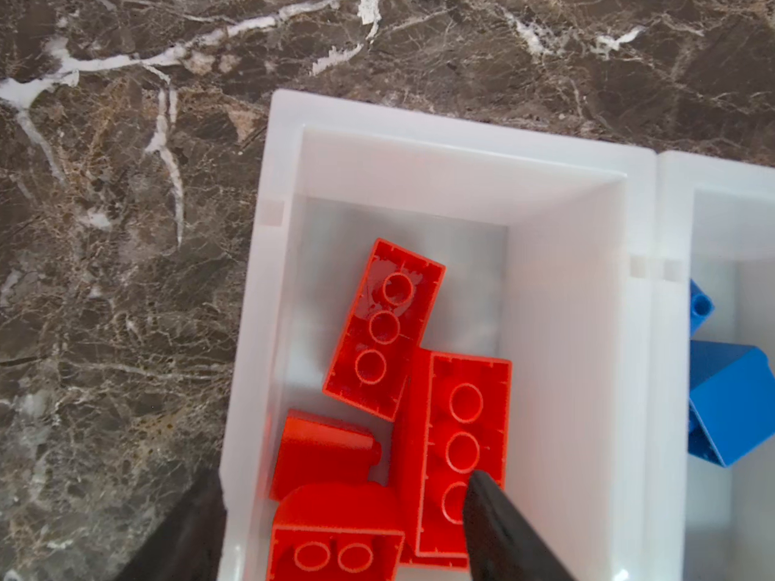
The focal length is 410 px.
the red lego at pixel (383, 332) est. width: 3 cm
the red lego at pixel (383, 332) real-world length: 6 cm
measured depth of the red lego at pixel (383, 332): 17 cm
